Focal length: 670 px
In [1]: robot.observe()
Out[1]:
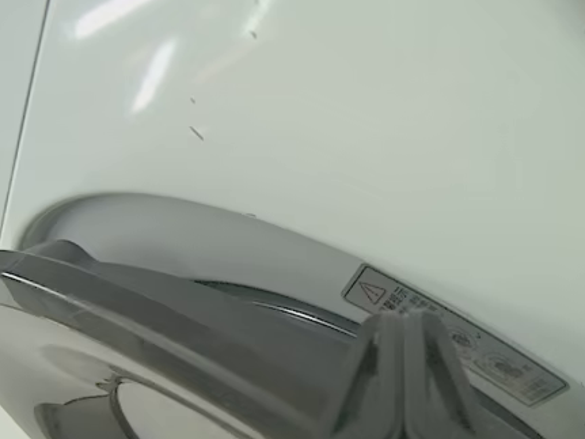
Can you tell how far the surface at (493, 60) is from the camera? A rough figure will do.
0.13 m

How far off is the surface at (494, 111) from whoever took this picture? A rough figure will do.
0.14 m

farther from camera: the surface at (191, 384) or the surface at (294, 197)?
the surface at (294, 197)

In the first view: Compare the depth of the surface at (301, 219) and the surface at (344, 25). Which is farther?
the surface at (301, 219)

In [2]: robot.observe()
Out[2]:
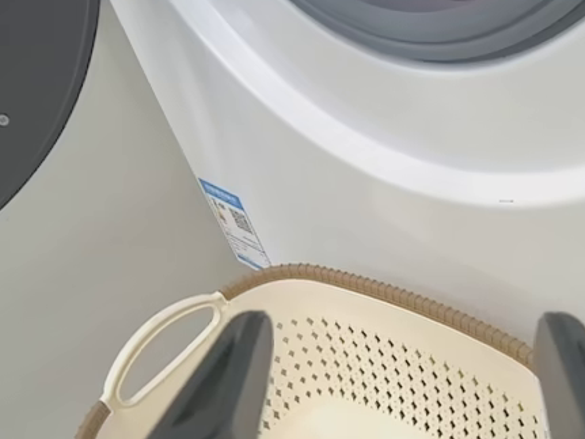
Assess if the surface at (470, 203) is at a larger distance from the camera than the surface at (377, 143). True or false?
false

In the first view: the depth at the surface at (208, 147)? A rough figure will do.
0.20 m

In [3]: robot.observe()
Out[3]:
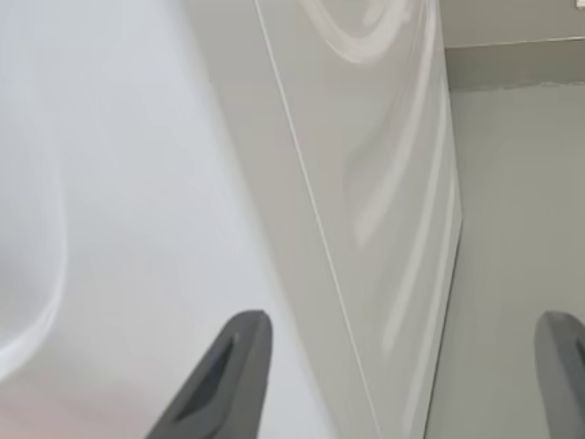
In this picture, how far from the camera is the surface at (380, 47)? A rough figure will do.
0.40 m

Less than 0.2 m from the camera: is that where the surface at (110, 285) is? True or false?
false

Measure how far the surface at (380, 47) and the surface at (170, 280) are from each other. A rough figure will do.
0.20 m

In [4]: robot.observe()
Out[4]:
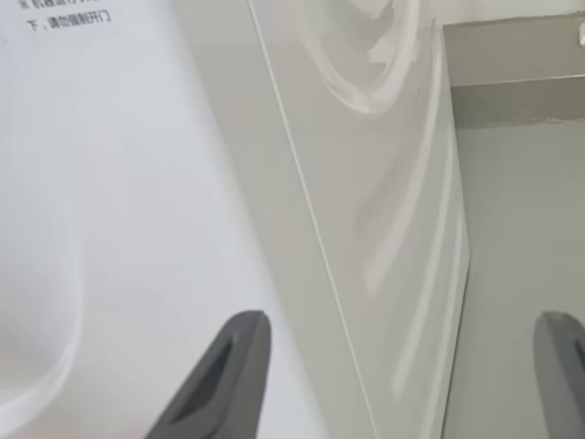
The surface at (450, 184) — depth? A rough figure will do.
0.62 m

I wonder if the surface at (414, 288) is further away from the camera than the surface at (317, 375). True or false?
true

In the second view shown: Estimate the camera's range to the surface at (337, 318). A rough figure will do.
0.51 m

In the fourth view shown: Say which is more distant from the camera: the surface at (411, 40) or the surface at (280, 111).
the surface at (411, 40)

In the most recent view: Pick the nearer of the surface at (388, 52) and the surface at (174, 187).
the surface at (174, 187)

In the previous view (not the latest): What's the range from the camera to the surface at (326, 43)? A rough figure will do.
0.31 m

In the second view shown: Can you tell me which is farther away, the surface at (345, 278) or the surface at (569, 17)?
the surface at (345, 278)

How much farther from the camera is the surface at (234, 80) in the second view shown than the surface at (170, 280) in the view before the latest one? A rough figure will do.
0.20 m

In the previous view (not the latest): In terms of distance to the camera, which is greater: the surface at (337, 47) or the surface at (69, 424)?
the surface at (69, 424)

